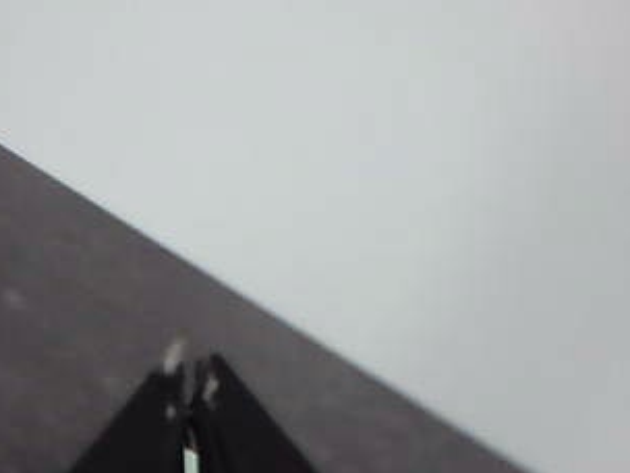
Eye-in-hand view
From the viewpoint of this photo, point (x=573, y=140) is 83.5 centimeters away.
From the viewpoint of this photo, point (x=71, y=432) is 54.2 centimeters away.
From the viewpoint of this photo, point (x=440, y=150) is 82.0 centimeters away.
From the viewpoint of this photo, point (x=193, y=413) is 12.0 centimeters away.
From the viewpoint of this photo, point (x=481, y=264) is 87.8 centimeters away.
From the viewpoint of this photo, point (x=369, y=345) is 90.0 centimeters away.
